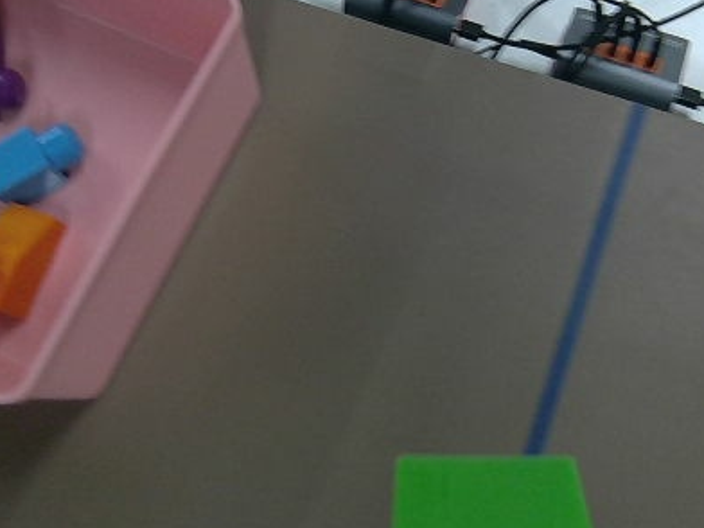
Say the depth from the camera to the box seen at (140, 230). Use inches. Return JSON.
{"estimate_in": 18.1}
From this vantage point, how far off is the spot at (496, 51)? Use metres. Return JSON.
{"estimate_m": 0.639}
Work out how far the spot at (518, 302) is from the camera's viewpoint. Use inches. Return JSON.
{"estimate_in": 19.6}
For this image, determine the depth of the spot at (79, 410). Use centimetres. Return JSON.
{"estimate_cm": 51.2}
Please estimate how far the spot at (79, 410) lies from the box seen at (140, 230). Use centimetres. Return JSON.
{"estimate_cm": 12.5}
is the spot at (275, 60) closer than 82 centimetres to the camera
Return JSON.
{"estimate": true}
